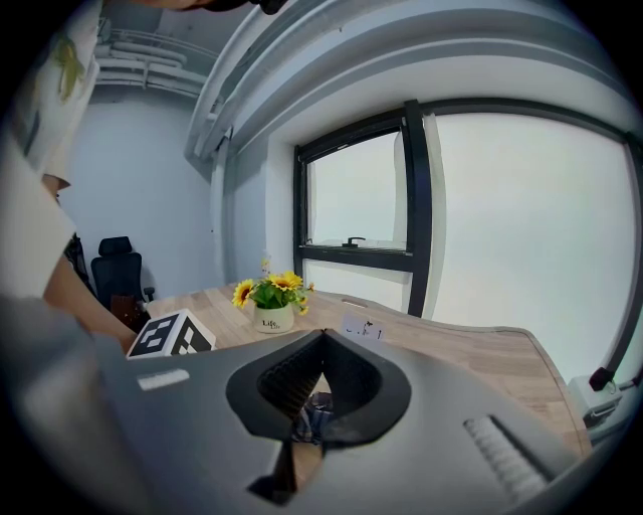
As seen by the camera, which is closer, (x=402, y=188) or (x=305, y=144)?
(x=402, y=188)

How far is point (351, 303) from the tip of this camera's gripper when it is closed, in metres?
0.553

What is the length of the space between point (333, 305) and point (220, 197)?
1.361 m

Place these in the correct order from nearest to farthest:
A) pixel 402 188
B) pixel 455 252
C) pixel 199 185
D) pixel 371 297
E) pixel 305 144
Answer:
pixel 455 252, pixel 402 188, pixel 371 297, pixel 305 144, pixel 199 185

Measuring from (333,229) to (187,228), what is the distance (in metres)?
1.587

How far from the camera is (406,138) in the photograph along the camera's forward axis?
61.6cm

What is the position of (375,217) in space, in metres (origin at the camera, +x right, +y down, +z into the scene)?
(0.312, -0.230, 0.885)

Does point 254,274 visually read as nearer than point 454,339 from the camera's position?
No

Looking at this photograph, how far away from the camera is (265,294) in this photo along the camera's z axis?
40.4 cm

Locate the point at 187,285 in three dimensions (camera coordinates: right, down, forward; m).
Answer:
(-1.555, 0.339, 1.360)

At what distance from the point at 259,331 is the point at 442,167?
3.482ft

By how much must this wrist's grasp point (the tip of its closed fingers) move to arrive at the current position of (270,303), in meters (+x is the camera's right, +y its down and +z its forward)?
(-0.143, 0.081, 0.295)

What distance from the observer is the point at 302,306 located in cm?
43.6

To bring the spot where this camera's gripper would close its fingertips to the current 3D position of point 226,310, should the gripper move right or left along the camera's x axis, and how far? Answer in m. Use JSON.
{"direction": "left", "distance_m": 0.373}

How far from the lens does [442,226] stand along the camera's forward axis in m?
0.650

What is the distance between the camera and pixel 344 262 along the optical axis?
3.272 feet

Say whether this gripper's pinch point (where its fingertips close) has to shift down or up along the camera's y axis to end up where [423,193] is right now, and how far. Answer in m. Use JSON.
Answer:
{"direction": "up", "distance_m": 0.342}

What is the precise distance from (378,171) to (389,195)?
16.7 cm

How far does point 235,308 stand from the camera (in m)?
0.536

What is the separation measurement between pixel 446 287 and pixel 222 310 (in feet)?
3.448

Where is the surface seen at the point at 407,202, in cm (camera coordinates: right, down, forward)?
(42.2, -26.8, 69.0)

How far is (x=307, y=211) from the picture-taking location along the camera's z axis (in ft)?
3.887

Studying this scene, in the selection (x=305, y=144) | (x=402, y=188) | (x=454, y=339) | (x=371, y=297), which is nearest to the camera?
(x=454, y=339)

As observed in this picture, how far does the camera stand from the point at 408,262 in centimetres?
72.6

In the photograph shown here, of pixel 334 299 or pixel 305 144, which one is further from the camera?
pixel 305 144

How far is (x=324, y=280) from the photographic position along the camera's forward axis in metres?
1.170

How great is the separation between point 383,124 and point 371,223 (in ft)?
1.973
